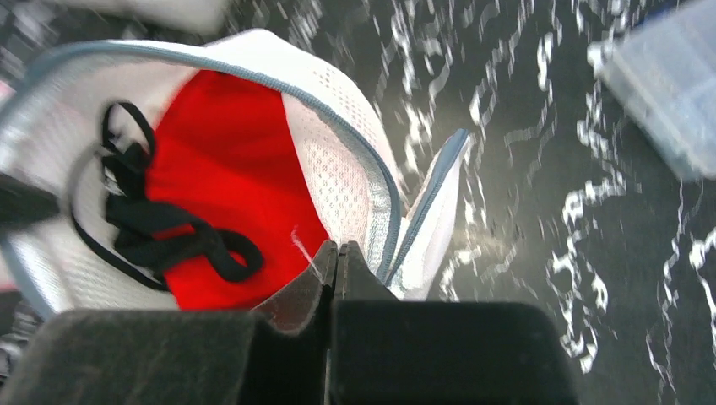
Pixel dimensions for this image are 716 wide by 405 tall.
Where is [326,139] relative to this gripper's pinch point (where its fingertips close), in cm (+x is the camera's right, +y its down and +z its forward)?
(-0.7, -4.8, 1.8)

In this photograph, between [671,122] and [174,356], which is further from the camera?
[671,122]

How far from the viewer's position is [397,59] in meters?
0.37

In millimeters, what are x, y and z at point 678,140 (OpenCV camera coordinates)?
(265, -55, 300)

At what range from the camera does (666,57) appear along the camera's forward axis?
0.996ft

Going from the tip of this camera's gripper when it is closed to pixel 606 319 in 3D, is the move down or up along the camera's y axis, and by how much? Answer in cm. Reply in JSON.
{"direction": "down", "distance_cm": 7.8}

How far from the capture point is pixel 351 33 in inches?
14.78

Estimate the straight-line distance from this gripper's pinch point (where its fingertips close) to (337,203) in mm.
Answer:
26

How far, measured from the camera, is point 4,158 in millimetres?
153

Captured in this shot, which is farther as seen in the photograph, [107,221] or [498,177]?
[498,177]

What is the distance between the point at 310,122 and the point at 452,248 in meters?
0.20

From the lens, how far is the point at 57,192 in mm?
170

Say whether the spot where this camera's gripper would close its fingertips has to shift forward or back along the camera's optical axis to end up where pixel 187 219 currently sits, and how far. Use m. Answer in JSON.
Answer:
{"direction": "forward", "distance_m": 0.036}

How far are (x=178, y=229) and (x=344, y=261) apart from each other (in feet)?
0.38

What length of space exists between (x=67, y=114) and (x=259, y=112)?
0.08 metres

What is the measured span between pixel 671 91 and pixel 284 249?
0.34 m

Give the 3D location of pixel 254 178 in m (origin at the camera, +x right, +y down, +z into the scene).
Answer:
(-0.058, -0.016, 0.204)

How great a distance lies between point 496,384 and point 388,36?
1.281ft

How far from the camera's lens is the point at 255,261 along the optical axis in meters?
0.19

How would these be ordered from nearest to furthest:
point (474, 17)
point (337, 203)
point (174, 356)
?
1. point (174, 356)
2. point (337, 203)
3. point (474, 17)

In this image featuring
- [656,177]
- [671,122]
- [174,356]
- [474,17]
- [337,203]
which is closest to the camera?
[174,356]

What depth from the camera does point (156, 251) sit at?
0.19m

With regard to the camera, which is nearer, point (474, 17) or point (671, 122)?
point (671, 122)

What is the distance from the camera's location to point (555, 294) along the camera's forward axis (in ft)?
1.03

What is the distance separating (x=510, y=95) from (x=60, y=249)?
14.18 inches

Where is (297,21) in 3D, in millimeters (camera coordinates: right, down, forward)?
(-64, -195, 383)

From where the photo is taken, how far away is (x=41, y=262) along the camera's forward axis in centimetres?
16.3
